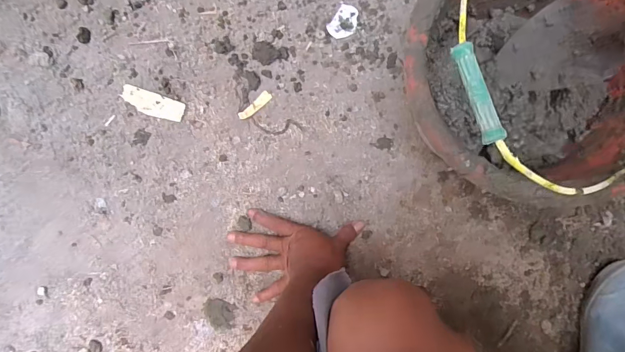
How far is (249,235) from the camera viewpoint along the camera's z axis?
0.57m

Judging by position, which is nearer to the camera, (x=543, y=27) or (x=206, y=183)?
(x=543, y=27)

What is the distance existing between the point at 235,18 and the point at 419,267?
1.534 ft

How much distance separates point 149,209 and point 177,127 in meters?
0.13

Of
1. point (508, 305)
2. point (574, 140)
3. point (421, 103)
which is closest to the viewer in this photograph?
point (421, 103)

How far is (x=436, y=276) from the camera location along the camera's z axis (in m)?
0.57

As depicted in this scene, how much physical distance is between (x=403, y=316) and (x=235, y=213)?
324mm

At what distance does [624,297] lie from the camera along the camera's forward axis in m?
0.54

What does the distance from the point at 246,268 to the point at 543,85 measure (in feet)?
1.43

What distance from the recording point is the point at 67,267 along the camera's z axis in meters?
0.59

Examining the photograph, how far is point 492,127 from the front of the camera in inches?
11.45

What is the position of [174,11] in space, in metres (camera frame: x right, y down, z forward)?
(-0.218, -0.258, 0.626)

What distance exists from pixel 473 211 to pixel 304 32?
0.37 metres

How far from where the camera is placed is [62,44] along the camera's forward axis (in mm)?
629

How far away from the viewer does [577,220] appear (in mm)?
583

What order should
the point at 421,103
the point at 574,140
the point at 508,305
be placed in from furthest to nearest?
the point at 508,305, the point at 574,140, the point at 421,103

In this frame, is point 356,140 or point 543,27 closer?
point 543,27

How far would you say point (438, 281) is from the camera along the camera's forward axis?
570 mm

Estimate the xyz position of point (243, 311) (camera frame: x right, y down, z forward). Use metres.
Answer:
(-0.100, 0.195, 0.573)

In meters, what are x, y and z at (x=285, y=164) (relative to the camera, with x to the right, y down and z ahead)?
(-0.040, -0.018, 0.593)

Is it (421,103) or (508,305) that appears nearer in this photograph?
(421,103)

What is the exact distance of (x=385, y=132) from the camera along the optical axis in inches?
23.34

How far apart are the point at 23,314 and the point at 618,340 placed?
33.02 inches
